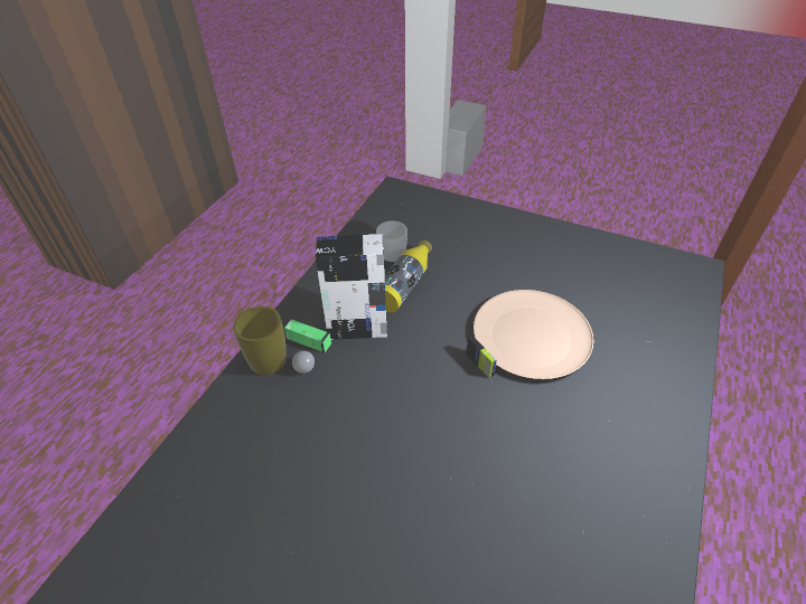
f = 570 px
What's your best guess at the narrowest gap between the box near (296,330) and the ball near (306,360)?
3 centimetres

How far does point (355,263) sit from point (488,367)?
30 centimetres

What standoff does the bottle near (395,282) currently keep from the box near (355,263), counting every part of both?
1 centimetre

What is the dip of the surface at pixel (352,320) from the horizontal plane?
90°

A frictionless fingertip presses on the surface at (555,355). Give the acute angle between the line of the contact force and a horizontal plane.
90°

